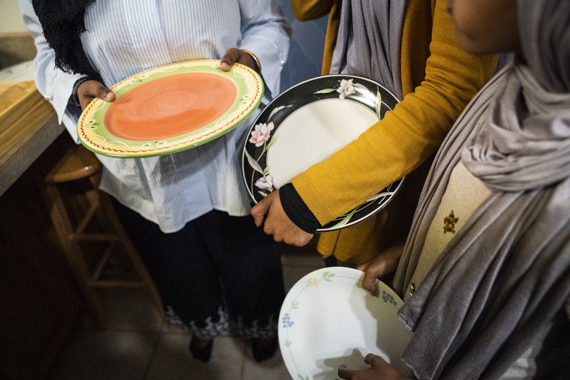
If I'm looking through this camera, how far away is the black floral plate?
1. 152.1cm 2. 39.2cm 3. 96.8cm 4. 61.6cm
4. 61.6cm

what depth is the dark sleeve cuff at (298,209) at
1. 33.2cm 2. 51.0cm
2. 51.0cm

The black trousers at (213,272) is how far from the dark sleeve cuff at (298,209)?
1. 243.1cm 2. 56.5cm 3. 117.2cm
2. 56.5cm

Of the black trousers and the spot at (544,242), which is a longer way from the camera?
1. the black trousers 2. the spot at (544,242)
1. the black trousers

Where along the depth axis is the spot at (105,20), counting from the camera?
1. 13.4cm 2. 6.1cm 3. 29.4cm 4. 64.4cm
4. 64.4cm

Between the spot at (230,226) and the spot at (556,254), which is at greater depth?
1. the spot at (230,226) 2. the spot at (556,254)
1. the spot at (230,226)

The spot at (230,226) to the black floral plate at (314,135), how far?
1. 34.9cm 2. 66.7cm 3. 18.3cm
1. 34.9cm

